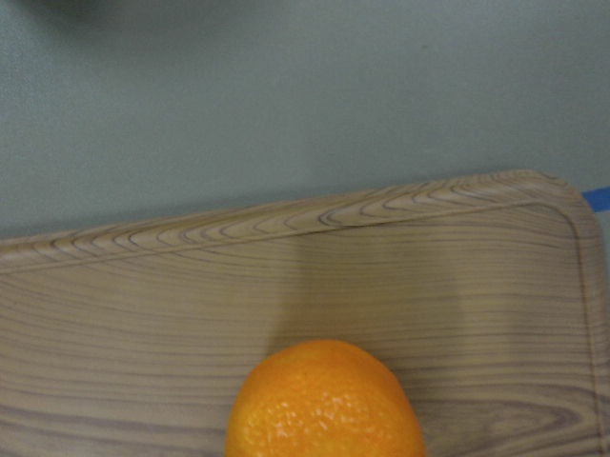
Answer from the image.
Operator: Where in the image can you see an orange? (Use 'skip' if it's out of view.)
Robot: (324, 405)
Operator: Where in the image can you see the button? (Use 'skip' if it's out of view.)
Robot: skip
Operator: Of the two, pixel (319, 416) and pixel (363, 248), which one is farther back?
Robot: pixel (363, 248)
